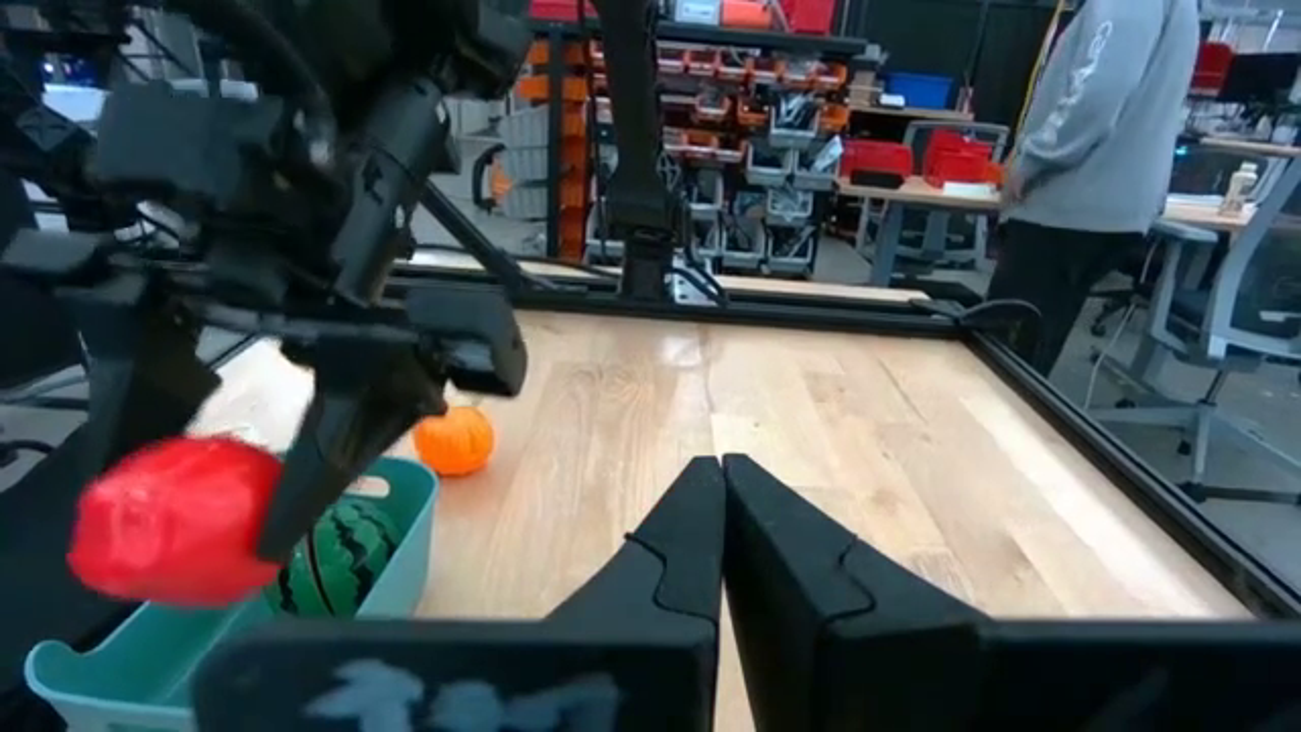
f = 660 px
Who's farther from the camera here, the orange ball near (454, 436) or the teal container near (147, 669)? Reply in plain English. Answer: That would be the orange ball.
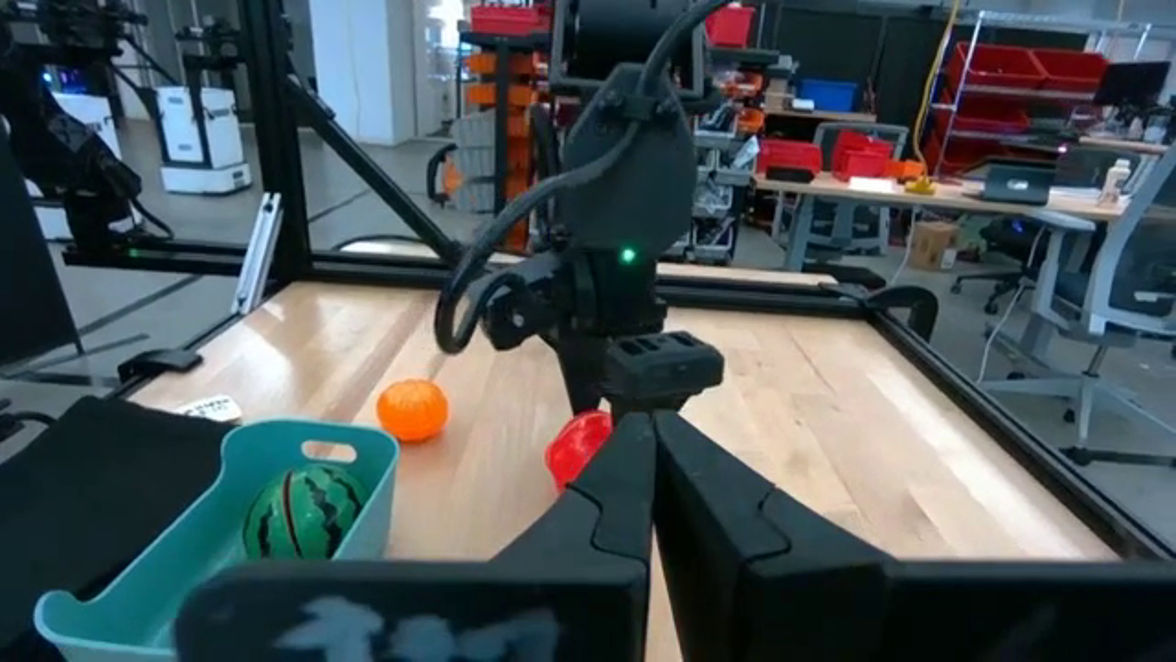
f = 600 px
Who's farther from the camera here, the orange ball near (410, 405) or the teal container near (113, 627)? Reply in plain English. Answer: That would be the orange ball.
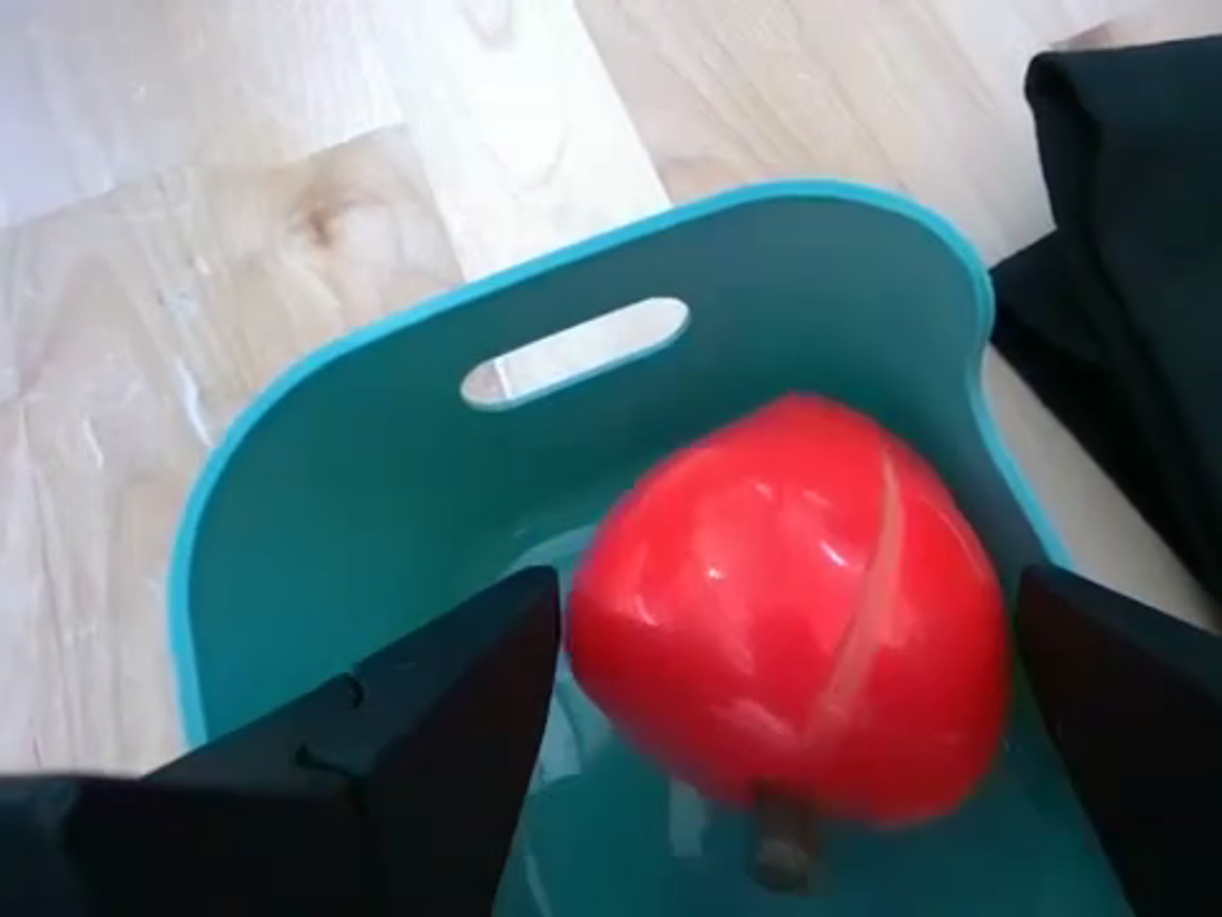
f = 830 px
Who's farther from the camera here, the teal tupperware or the red toy fruit? Reply in plain English. Answer: That would be the teal tupperware.
